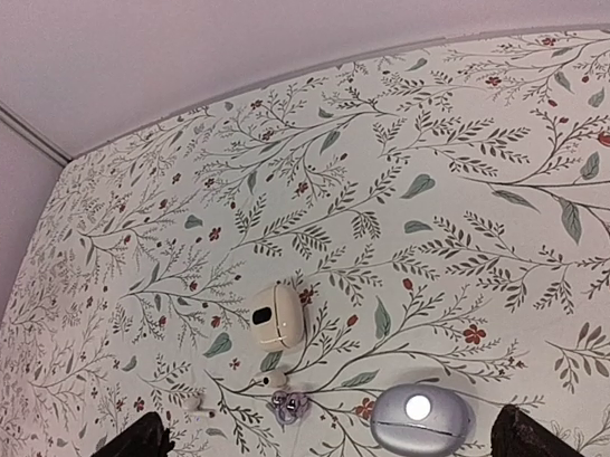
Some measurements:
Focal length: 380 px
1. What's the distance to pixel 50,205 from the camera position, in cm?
74 cm from the camera.
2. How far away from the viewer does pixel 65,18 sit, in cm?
Estimated at 46 cm.
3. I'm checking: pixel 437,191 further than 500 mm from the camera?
nope
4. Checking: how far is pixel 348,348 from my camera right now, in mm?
Roughly 273 mm from the viewpoint.
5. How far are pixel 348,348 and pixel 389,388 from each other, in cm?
Estimated: 5 cm.
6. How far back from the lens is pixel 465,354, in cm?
That's 23 cm.
